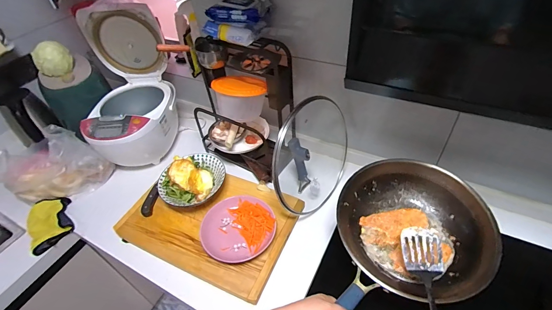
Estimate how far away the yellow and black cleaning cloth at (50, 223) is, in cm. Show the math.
Opposite edges: (42, 199), (42, 254)
Real size ~ 17.0 cm
Size in the image = 254 - 199 = 55 px
Focal length ~ 290 px
Depth = focal length * real size / size in the image = 290 * 17.0 / 55 = 89.6 cm
